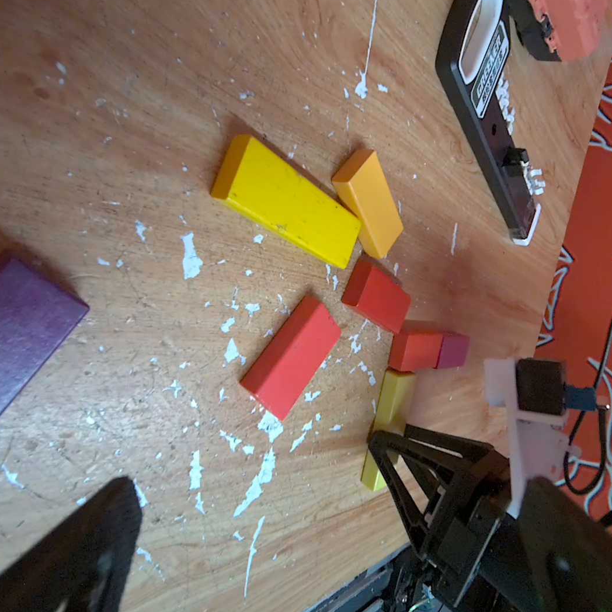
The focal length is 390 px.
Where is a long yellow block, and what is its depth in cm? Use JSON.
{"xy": [260, 187], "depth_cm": 18.0}
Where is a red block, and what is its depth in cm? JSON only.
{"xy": [288, 364], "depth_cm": 21.5}
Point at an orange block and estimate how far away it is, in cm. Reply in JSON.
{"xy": [416, 347], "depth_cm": 31.7}
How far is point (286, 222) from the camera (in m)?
0.194
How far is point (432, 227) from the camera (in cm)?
32.5
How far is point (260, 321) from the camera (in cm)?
21.4
